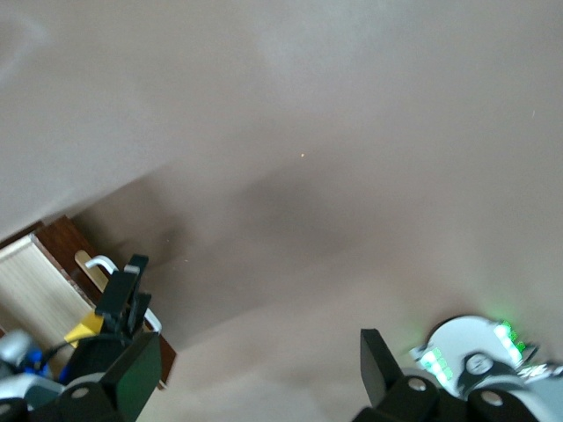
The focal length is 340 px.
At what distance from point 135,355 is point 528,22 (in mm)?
672

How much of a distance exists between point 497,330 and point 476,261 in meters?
0.169

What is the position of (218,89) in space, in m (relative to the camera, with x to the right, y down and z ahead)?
(-0.108, -0.206, 0.566)

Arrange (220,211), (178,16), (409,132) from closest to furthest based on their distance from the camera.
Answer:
(178,16) → (409,132) → (220,211)

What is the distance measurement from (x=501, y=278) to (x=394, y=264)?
22.2 centimetres

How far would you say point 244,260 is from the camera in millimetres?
687

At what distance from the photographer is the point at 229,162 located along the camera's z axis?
61.2 centimetres

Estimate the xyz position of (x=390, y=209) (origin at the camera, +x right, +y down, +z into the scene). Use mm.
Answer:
(199, -5, 635)

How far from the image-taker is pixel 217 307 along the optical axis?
73.2 centimetres

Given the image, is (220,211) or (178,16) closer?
(178,16)

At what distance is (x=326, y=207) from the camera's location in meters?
0.638

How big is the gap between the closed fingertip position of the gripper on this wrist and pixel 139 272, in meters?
0.371

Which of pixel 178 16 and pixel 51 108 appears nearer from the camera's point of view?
pixel 178 16

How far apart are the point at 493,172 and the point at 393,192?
17.8cm

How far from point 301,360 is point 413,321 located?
10.54 inches

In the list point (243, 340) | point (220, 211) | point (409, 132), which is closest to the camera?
point (409, 132)

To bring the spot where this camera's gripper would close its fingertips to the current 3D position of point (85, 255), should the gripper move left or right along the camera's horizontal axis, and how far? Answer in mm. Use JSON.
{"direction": "left", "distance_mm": 303}

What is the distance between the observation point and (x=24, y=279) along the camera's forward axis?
567mm

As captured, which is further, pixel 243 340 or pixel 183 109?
pixel 243 340

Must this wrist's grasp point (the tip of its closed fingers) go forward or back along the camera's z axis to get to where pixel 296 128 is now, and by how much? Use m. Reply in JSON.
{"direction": "forward", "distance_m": 0.423}

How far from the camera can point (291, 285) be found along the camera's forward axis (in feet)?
2.312

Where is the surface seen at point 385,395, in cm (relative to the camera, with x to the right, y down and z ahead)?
(3.2, 5.8, 10.7)

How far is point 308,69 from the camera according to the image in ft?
1.807

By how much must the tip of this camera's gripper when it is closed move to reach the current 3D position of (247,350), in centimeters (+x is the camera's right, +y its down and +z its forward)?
(-7.1, 25.5, 61.1)

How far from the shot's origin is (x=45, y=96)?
1.897 feet

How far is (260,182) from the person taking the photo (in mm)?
624

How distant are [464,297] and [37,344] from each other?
818 mm
